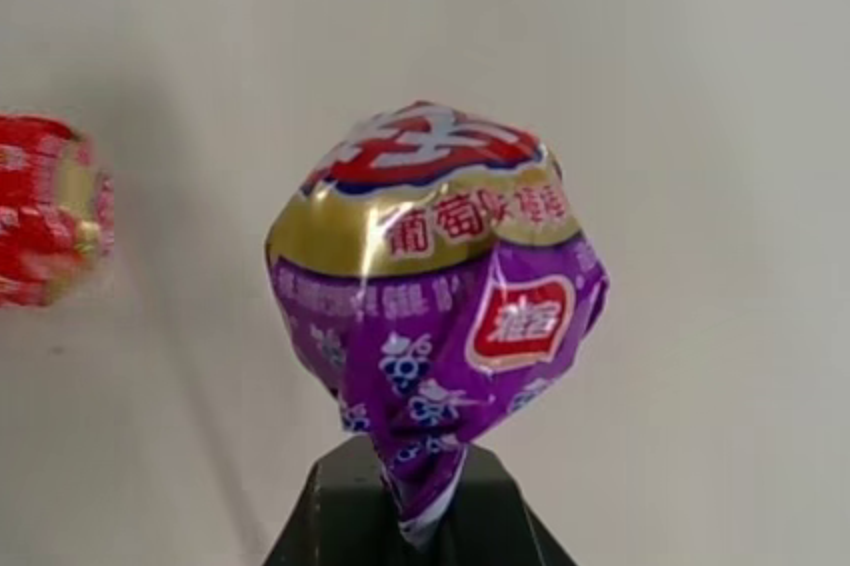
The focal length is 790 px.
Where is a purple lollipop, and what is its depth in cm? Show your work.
Location: (437, 297)
Edges: (352, 131), (516, 410)
Apparent size = sqrt((516 - 352)^2 + (410 - 131)^2) = 324 px
Real size: about 3.0 cm
Depth = focal length * real size / apparent size = 790 * 3.0 / 324 = 7.3 cm
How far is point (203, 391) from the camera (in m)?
0.131
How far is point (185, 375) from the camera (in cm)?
13.2
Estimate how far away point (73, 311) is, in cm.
13.3
